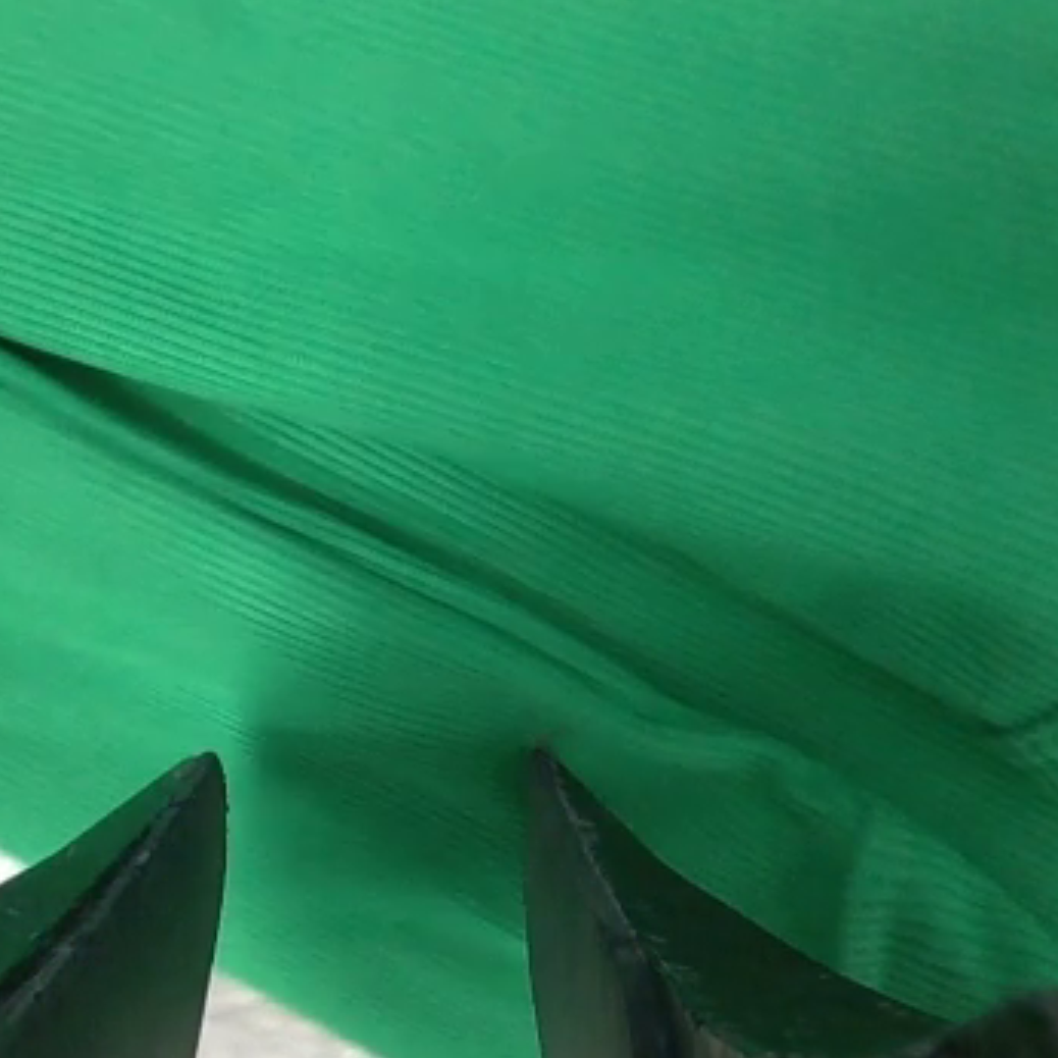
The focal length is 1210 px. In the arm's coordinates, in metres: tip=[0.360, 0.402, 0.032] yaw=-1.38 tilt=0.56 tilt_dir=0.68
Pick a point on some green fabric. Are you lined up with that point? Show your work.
Green fabric: pixel (765, 365)
Where the gripper would land: (394, 754)
Gap right in the picture: about 0.042 m
Gap up in the picture: about 0.052 m
Picture right, in the arm's axes = (cos(yaw), sin(yaw)) = (cos(-1.38), sin(-1.38)) = (0.190, -0.982)
Picture up, in the arm's axes = (-sin(yaw), cos(yaw)) = (0.982, 0.190)
Move = gap right * picture right + gap up * picture up = 0.042 * (0.190, -0.982) + 0.052 * (0.982, 0.190) = (0.059, -0.031) m
Target = tip + move = (0.360, 0.402) + (0.059, -0.031) = (0.419, 0.371) m
Length of the move = sqrt(0.059^2 + (-0.031)^2) = 0.067 m
Lined up (within 0.02 m)? 0.067 >= 0.02, so no
